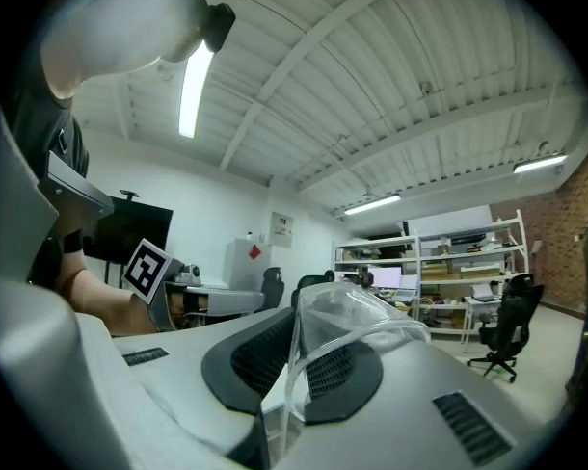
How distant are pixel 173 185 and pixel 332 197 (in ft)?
15.08

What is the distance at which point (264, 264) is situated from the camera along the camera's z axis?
251.6 cm

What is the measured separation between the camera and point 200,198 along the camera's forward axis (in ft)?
8.69

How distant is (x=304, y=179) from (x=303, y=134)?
5.572 feet

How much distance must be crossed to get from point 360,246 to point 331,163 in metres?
3.20

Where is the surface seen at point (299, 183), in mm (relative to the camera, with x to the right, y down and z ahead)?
(161, -1555, 4223)

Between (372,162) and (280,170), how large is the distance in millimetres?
2334

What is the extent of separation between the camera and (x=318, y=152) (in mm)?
2945

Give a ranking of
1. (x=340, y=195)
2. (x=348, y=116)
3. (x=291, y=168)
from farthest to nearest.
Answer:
(x=340, y=195), (x=291, y=168), (x=348, y=116)

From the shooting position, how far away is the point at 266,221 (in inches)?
137.38

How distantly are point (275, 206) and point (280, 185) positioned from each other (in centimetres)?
72.2

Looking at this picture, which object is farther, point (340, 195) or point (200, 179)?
point (340, 195)

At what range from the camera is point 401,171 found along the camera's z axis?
3154mm

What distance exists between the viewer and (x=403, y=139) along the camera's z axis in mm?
1964

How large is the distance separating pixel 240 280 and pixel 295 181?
10.357 feet

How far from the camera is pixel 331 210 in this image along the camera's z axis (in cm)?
575.1

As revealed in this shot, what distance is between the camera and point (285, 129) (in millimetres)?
2379

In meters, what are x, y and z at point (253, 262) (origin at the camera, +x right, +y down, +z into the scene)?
(-0.692, 0.465, 2.365)

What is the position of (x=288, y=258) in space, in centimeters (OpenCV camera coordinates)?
(-13.8, 61.0, 368.6)

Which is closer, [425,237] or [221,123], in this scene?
[221,123]

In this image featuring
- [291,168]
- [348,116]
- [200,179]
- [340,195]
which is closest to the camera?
[348,116]

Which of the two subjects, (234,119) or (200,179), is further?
(200,179)

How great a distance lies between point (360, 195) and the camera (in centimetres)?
458.8
